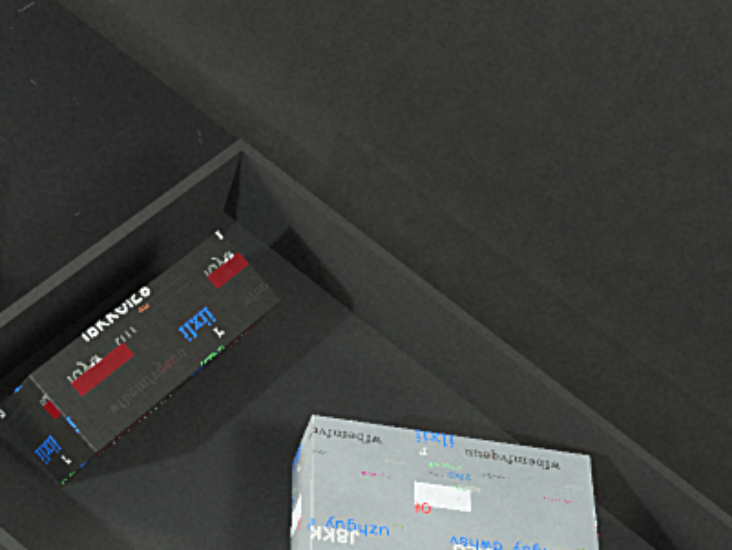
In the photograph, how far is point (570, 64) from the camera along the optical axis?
1537 mm

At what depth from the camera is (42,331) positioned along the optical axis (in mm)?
1486

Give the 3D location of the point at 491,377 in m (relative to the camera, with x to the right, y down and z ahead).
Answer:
(0.096, 0.078, 1.544)

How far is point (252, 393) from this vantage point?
5.014ft

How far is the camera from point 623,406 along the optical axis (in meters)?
1.69

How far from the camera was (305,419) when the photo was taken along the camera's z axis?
5.006 ft

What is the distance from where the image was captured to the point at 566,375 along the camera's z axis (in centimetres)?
171.5

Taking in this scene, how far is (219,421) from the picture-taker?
1.50 metres

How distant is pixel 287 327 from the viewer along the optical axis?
1.58 meters

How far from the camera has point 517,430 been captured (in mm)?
1558
